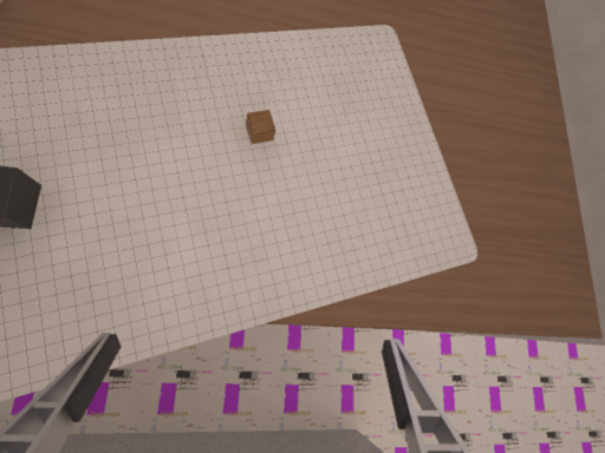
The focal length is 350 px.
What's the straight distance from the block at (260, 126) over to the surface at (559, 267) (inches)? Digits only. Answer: 15
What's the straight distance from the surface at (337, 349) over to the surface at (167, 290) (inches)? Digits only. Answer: 36
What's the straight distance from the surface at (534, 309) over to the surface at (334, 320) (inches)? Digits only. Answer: 9
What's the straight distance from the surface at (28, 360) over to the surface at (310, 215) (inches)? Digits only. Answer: 11
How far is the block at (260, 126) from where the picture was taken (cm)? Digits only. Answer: 34
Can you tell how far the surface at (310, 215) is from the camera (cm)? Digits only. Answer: 36
